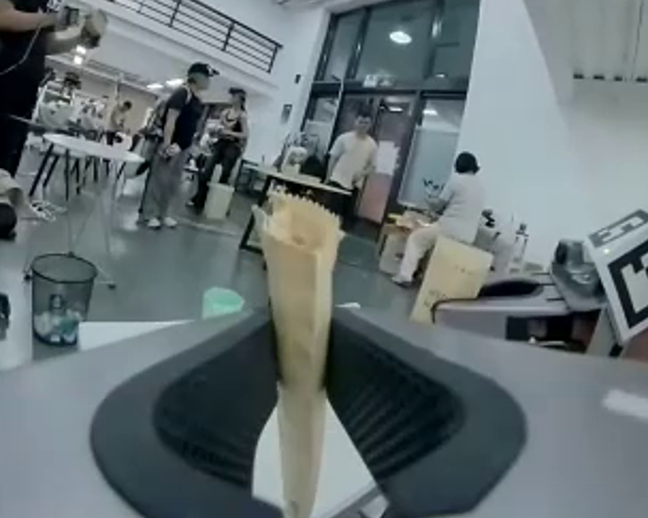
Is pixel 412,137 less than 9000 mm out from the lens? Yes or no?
Yes.
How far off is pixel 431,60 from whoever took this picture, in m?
4.264 m.
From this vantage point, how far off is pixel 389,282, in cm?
323.5 cm.
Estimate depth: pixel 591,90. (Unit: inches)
106.0 in.
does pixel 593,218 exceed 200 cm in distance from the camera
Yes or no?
Yes.
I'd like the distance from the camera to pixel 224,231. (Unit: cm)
325.4 cm.
